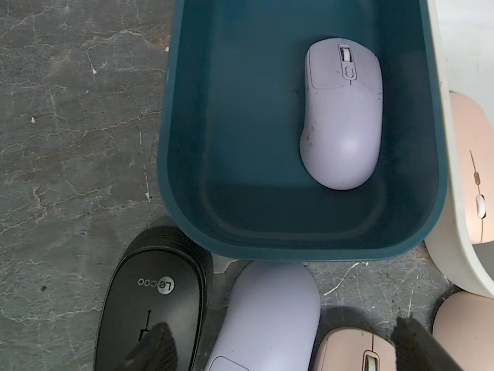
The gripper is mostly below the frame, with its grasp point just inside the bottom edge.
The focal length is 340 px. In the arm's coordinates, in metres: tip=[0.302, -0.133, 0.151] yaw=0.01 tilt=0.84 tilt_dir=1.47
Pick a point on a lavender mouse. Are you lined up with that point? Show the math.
Lavender mouse: at (259, 364)
Going straight down, the gripper lands at: (265, 318)
Error right in the picture ≈ -0.003 m
Error up in the picture ≈ -0.021 m
Picture right, in the arm's axes = (cos(yaw), sin(yaw)) = (cos(0.01), sin(0.01)) = (1.000, 0.010)
Picture up, in the arm's axes = (-sin(yaw), cos(yaw)) = (-0.010, 1.000)
Move = error right * picture right + error up * picture up = -0.003 * (1.000, 0.010) + (-0.021) * (-0.010, 1.000) = (-0.003, -0.021) m
Target = tip + move = (0.302, -0.133) + (-0.003, -0.021) = (0.299, -0.154) m
Length of the move = sqrt((-0.003)^2 + (-0.021)^2) = 0.021 m
Lined up (within 0.02 m)? 0.021 >= 0.02, so no
